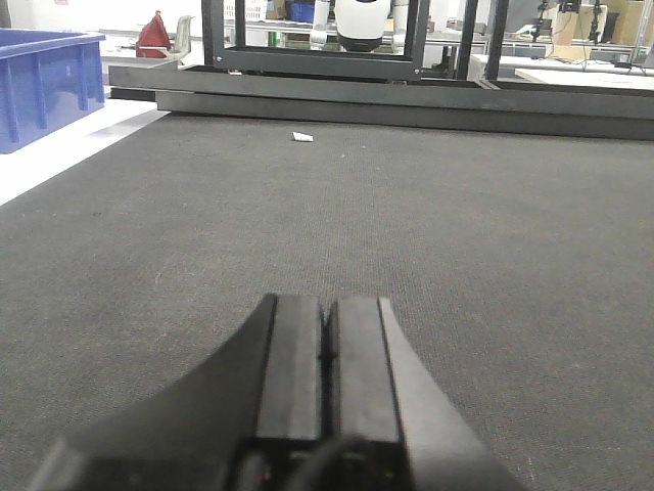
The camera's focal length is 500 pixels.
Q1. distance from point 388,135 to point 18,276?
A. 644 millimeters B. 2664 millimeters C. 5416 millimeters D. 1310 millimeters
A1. A

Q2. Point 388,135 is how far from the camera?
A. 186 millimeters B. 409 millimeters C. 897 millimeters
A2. C

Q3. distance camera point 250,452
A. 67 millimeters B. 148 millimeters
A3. A

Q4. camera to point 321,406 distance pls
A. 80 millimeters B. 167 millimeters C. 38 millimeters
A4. A

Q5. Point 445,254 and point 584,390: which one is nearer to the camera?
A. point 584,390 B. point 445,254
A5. A

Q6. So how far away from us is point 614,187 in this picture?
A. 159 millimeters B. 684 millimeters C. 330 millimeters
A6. B

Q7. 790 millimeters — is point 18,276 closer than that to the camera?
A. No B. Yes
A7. B

